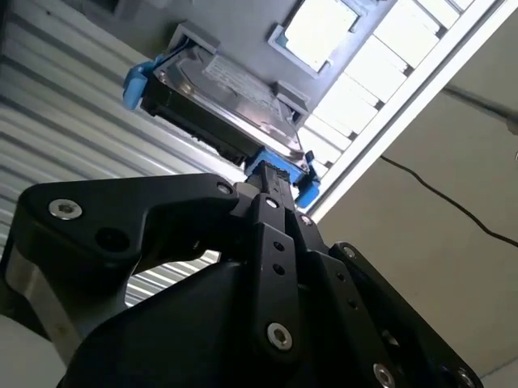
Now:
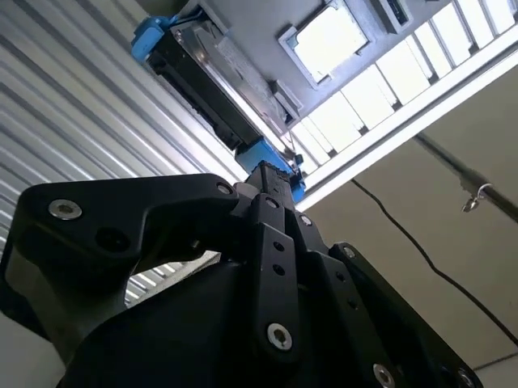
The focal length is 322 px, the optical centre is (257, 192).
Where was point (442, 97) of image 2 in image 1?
[457, 47]
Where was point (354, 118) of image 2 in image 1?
[366, 95]
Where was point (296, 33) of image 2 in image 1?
[284, 30]
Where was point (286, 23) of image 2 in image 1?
[271, 23]
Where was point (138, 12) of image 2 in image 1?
[133, 54]
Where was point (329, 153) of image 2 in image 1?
[350, 137]
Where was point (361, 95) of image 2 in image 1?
[367, 71]
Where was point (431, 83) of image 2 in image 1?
[440, 37]
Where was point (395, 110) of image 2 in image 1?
[407, 75]
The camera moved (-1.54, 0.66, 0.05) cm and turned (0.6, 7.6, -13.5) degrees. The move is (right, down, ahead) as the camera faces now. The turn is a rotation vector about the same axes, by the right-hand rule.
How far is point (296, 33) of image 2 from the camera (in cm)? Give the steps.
Match in image 1: (284, 30)
Lens distortion: small
Without the rotation = (284, 30) rotated by (-0.6, -7.6, 13.5) degrees = (278, 41)
Disparity in x = 278 − 296 = -18 px
Pixels from centre = 278 − 257 = 21 px
Depth = (focal length × move right − pixels from centre × move ahead) / disparity = (322 × (-1.54) − 21 × 0.05) / (-18) = (-495.88 − 1.05) / (-18) = -496.93 / (-18) = 27.6 cm
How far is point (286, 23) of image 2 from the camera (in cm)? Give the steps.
Match in image 1: (271, 23)
Lens distortion: small
Without the rotation = (271, 23) rotated by (-0.6, -7.6, 13.5) degrees = (267, 31)
Disparity in x = 267 − 286 = -19 px
Pixels from centre = 267 − 257 = 10 px
Depth = (focal length × move right − pixels from centre × move ahead) / disparity = (322 × (-1.54) − 10 × 0.05) / (-19) = (-495.88 − 0.5) / (-19) = -496.38 / (-19) = 26.1 cm
